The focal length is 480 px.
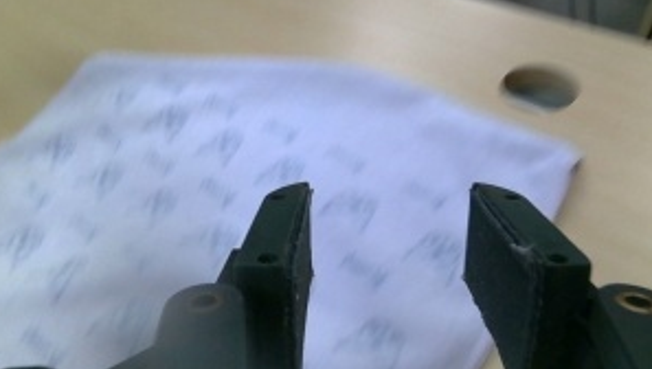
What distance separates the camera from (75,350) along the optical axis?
23.7cm

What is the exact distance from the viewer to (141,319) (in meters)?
0.244

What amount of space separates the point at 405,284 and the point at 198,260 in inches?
4.43

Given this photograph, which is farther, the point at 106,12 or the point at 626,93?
the point at 106,12

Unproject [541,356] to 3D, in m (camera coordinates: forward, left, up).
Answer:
(0.071, -0.033, -0.027)

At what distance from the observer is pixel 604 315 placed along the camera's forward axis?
63mm

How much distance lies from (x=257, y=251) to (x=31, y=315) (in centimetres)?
23.6

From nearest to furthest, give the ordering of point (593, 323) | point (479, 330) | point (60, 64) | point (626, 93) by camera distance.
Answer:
point (593, 323), point (479, 330), point (626, 93), point (60, 64)

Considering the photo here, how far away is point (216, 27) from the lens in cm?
42.7

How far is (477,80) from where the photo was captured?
0.330 meters

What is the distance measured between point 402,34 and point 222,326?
354 millimetres

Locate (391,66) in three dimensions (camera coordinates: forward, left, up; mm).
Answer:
(354, -49, 87)

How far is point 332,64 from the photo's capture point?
366mm

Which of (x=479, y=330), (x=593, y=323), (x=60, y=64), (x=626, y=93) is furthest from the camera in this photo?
(x=60, y=64)

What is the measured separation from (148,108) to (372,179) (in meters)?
0.185

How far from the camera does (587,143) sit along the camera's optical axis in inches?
10.95

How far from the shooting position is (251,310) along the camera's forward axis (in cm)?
7.3

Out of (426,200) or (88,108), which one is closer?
(426,200)

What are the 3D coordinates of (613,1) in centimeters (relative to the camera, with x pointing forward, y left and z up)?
(143.3, -88.9, 56.7)

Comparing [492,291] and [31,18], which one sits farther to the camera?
[31,18]

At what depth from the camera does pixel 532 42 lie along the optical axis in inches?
13.78

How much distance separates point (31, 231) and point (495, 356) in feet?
0.895

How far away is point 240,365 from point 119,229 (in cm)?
25.6
